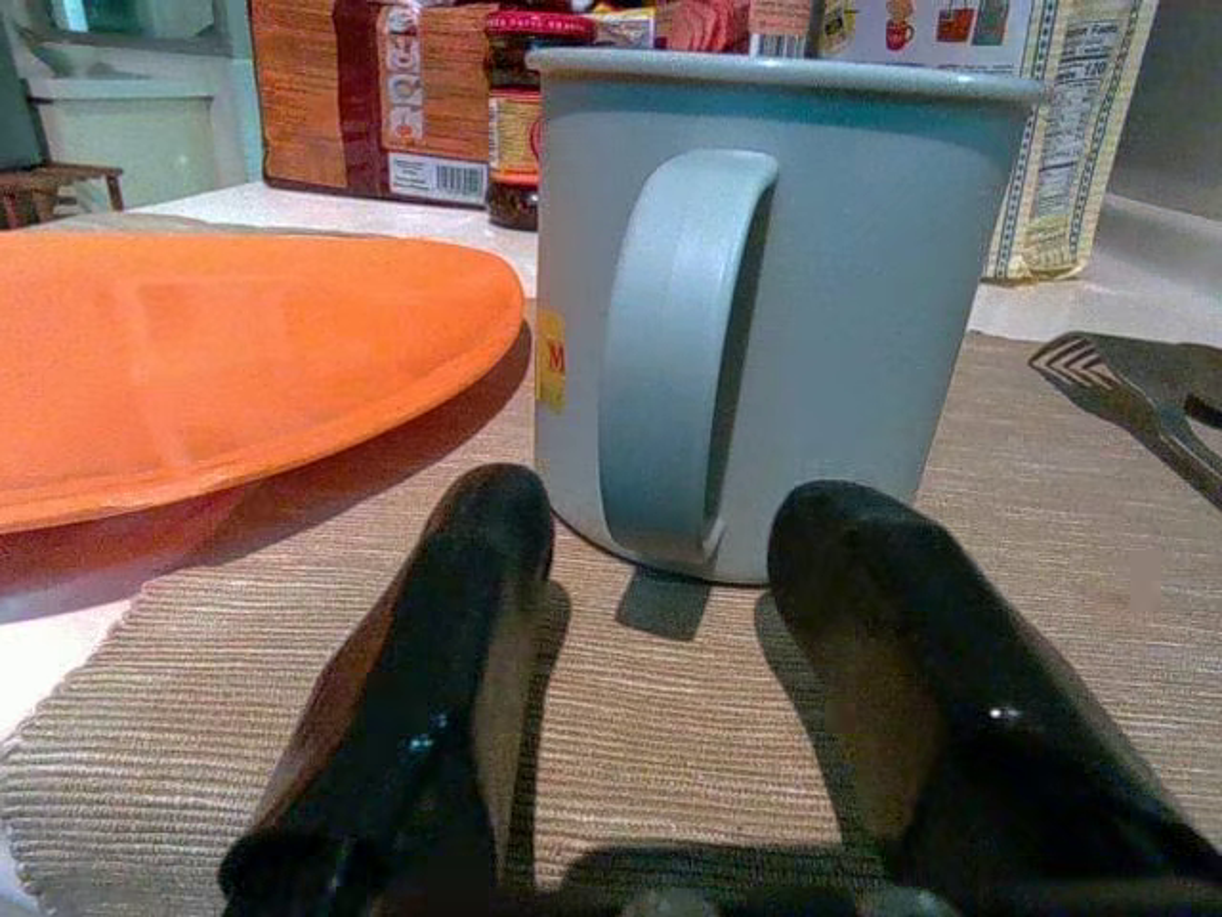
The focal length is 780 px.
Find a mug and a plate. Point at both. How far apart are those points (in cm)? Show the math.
Mug: pixel (766, 230), depth ≈ 10.1 cm
Plate: pixel (346, 354), depth ≈ 21.1 cm
Gap across the image ≈ 9.2 cm
Depth gap = 21.1 - 10.1 = 11.0 cm
Straight-line distance = √(gap across the image² + depth gap²) = √(9.2² + 11.0²) = 14.3 cm
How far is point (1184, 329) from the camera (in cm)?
31.2
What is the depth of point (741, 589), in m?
0.132
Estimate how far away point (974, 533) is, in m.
0.153
